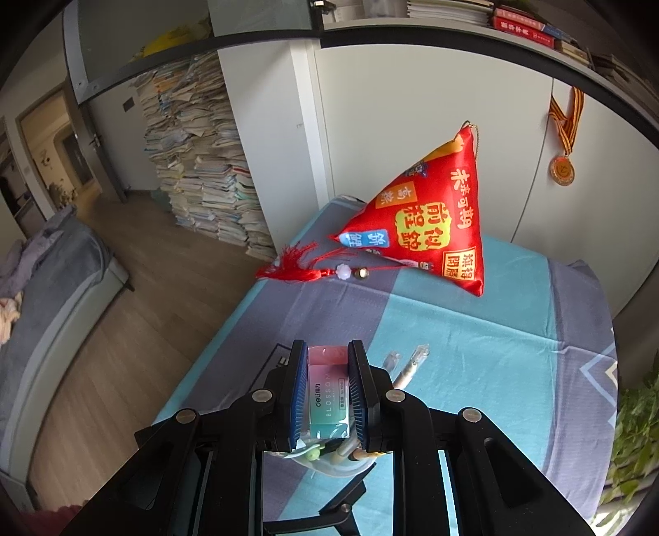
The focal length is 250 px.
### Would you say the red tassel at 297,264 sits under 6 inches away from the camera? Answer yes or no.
no

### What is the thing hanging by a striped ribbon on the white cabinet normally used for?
Honouring an achievement or award

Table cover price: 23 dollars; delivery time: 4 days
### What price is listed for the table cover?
23 dollars

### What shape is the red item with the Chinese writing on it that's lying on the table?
It is roughly triangular, like a puffy pyramid-shaped pouch.

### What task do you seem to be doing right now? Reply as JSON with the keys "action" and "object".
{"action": "holding between the gripper jaws", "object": "small pink and teal box-shaped item"}

